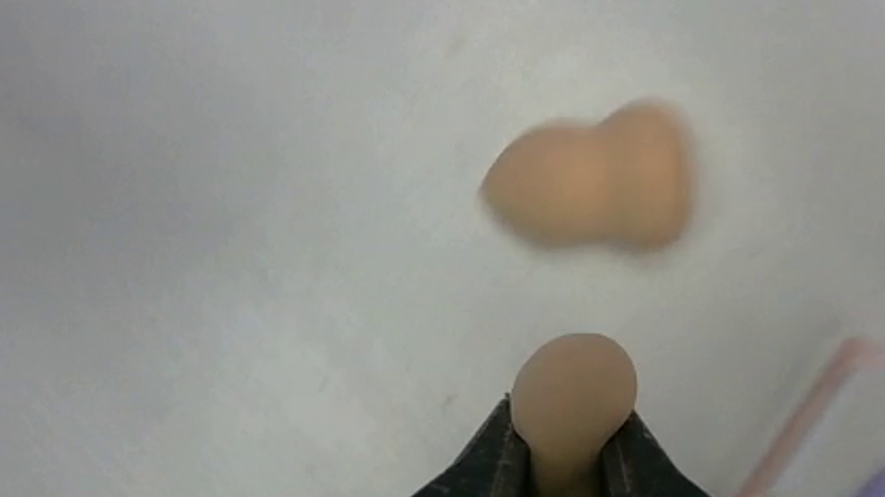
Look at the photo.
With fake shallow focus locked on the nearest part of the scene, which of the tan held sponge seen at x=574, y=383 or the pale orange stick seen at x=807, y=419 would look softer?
the pale orange stick
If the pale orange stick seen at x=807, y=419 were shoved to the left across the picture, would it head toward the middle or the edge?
the middle
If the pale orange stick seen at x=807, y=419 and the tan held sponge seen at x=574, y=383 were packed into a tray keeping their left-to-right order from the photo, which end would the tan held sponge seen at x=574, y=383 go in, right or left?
left
